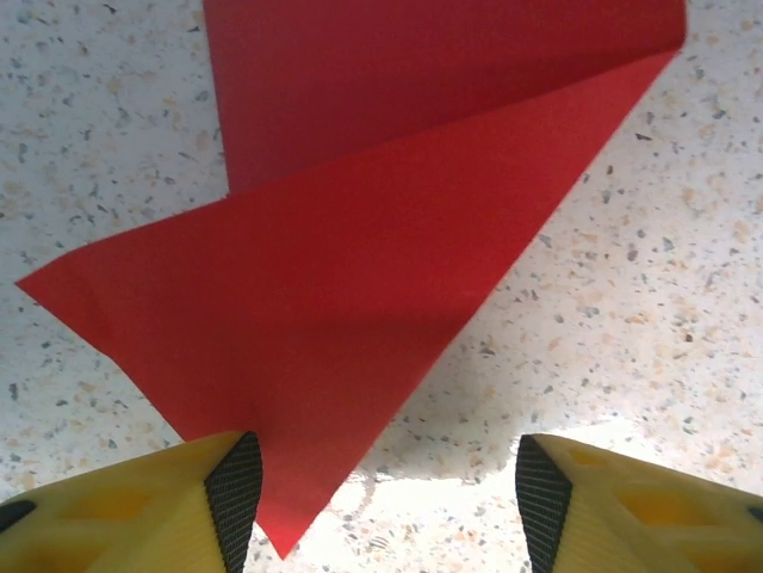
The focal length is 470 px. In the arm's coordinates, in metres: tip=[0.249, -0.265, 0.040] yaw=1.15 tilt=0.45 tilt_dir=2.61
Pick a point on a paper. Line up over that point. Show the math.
Paper: pixel (359, 239)
Spot straight below the gripper: (383, 416)
Offset right in the picture ≈ -0.006 m
Offset up in the picture ≈ 0.045 m
Picture right, in the arm's axes = (cos(yaw), sin(yaw)) = (cos(1.15), sin(1.15)) = (0.408, 0.913)
Picture up, in the arm's axes = (-sin(yaw), cos(yaw)) = (-0.913, 0.408)
Move = offset right * picture right + offset up * picture up = -0.006 * (0.408, 0.913) + 0.045 * (-0.913, 0.408) = (-0.044, 0.013) m
Target = tip + move = (0.249, -0.265) + (-0.044, 0.013) = (0.205, -0.252) m
Length of the move = sqrt((-0.044)^2 + 0.013^2) = 0.046 m
Lined up before moving (within 0.02 m)? 0.046 >= 0.02, so no
